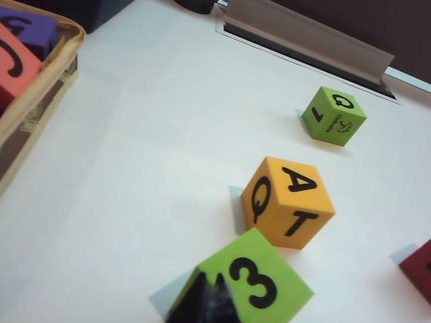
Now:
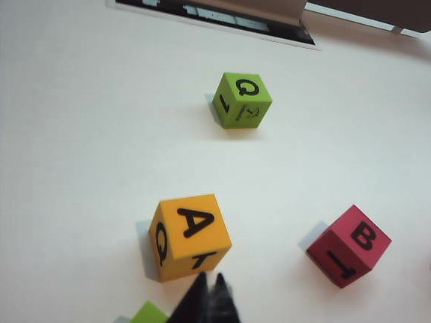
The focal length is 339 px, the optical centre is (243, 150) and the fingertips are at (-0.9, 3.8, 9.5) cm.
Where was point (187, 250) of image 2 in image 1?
[291, 202]
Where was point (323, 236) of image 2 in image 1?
[424, 246]
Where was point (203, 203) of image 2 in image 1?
[306, 171]
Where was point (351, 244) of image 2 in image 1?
out of view
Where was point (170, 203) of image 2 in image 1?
[275, 160]
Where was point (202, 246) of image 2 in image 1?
[305, 203]
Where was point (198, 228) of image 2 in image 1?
[301, 188]
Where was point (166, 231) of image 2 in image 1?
[271, 181]
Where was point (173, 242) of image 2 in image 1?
[278, 190]
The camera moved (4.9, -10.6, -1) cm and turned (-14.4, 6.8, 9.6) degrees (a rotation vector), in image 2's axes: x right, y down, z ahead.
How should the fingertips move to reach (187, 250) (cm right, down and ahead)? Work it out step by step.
Same point in image 1: (291, 202)
Lens distortion: small
With the camera's turn undone = (291, 202) rotated by (14.4, -6.8, -9.6) degrees = (251, 111)
Disparity in y = 111 − 250 = -139 px
Pixels from centre = 111 − 150 = -39 px
Depth = (focal length × move down − pixels from centre × move ahead) / disparity = (339 × (-10.6) − (-39) × (-1)) / (-139) = (-3593.4 − 39) / (-139) = -3632.4 / (-139) = 26.1 cm
Right of the camera = (x − centre x) × depth / focal length = (187 − 243) × 26.1 / 339 = -4.3 cm
Down from the camera = (y − centre y) × depth / focal length = (250 − 150) × 26.1 / 339 = 7.7 cm
From the fingertips = (right, down, depth) − fingertips = (-4.3, 7.7, 26.1) − (-0.9, 3.8, 9.5) = (-3.4, 3.9, 16.6) cm
Between the fingers? no
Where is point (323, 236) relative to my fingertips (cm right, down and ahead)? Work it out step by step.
Same point in image 1: (424, 246)
Lens distortion: small
With the camera's turn undone = (424, 246) rotated by (14.4, -6.8, -9.6) degrees = (377, 130)
Disparity in y = 130 − 236 = -106 px
Pixels from centre = 130 − 150 = -20 px
Depth = (focal length × move down − pixels from centre × move ahead) / disparity = (339 × (-10.6) − (-20) × (-1)) / (-106) = (-3593.4 − 20) / (-106) = -3613.4 / (-106) = 34.1 cm
Right of the camera = (x − centre x) × depth / focal length = (323 − 243) × 34.1 / 339 = 8.0 cm
Down from the camera = (y − centre y) × depth / focal length = (236 − 150) × 34.1 / 339 = 8.7 cm
From the fingertips = (right, down, depth) − fingertips = (8.0, 8.7, 34.1) − (-0.9, 3.8, 9.5) = (8.9, 4.9, 24.6) cm
Between the fingers? no
